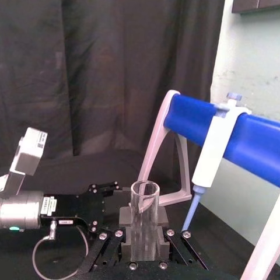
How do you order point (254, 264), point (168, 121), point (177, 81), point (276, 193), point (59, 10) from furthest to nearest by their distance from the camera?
point (177, 81) > point (276, 193) > point (59, 10) > point (168, 121) > point (254, 264)

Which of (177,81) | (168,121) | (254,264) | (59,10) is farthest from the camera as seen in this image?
(177,81)

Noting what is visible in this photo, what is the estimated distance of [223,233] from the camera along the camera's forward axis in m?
0.50

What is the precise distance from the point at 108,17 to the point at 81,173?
0.47 meters

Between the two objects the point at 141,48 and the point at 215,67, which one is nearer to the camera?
the point at 141,48

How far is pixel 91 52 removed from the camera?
697mm

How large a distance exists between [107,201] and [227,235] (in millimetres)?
279

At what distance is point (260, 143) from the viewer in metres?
0.30

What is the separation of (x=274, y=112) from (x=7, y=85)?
2.521 feet

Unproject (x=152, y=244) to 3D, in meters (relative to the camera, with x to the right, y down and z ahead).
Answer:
(0.007, 0.065, 0.143)

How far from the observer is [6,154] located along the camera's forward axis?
0.69 m

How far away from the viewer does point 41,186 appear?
613 mm

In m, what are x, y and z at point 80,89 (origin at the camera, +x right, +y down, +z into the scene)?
(-0.190, -0.164, 0.726)

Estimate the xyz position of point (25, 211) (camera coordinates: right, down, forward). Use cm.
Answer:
(-16.6, 10.3, 32.2)

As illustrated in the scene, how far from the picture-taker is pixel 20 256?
393 mm

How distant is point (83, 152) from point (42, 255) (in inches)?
17.83

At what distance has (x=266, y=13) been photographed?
671mm

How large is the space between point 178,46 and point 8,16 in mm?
508

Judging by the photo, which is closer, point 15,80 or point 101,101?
point 15,80

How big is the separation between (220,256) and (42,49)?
2.175 ft

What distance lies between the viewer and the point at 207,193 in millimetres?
979

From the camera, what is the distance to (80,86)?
2.367ft

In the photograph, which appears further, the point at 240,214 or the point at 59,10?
the point at 240,214
